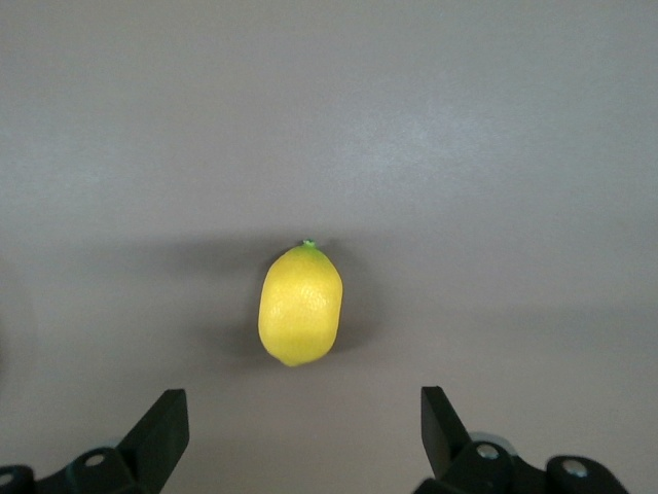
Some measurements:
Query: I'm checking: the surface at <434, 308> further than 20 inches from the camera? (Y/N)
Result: N
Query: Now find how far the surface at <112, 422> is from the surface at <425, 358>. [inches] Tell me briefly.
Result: Straight line: 10.7 inches.
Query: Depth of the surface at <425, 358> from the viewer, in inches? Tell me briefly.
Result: 12.6 inches or so.
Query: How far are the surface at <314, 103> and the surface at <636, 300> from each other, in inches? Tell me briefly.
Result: I get 11.5 inches.
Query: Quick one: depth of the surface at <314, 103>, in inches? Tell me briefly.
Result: That's 11.7 inches.
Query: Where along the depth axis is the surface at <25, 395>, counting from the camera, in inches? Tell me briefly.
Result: I'd estimate 13.4 inches.
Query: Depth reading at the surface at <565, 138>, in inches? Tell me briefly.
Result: It's roughly 11.5 inches from the lens.
